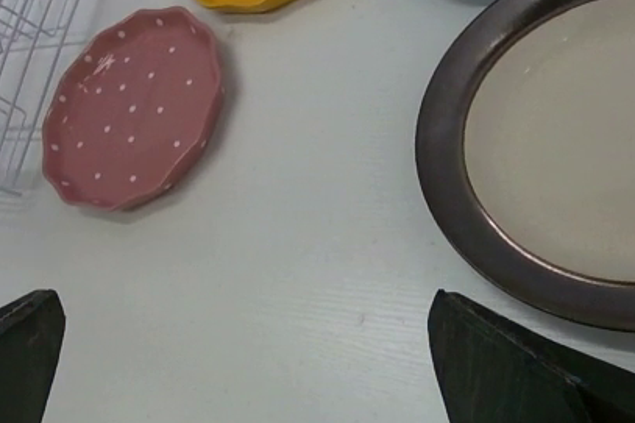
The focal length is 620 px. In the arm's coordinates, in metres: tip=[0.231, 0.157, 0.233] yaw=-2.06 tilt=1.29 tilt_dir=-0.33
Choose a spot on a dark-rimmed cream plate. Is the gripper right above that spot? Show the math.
Dark-rimmed cream plate: pixel (621, 127)
Where the gripper would land: (457, 396)
Error right in the picture ~ 0.108 m
Error up in the picture ~ 0.139 m
Picture right, in the arm's axes = (cos(yaw), sin(yaw)) = (cos(-2.06), sin(-2.06)) = (-0.470, -0.883)
Picture up, in the arm's axes = (-sin(yaw), cos(yaw)) = (0.883, -0.470)
Move = error right * picture right + error up * picture up = 0.108 * (-0.470, -0.883) + 0.139 * (0.883, -0.470) = (0.072, -0.161) m
New position = tip + move = (0.231, 0.157) + (0.072, -0.161) = (0.303, -0.004) m
Length of the move = sqrt(0.072**2 + (-0.161)**2) = 0.176 m
Lined up (within 0.02 m)? 0.176 >= 0.02, so no
